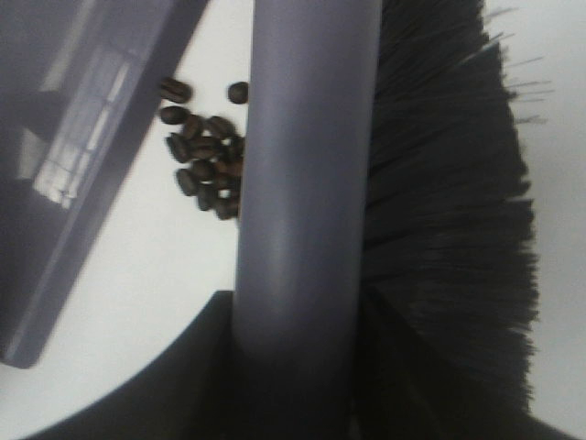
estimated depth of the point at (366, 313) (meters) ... 0.103
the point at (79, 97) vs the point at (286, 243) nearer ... point at (286, 243)
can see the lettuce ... no
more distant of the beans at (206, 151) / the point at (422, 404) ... beans at (206, 151)
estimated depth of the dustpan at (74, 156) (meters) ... 0.164
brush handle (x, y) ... (307, 183)
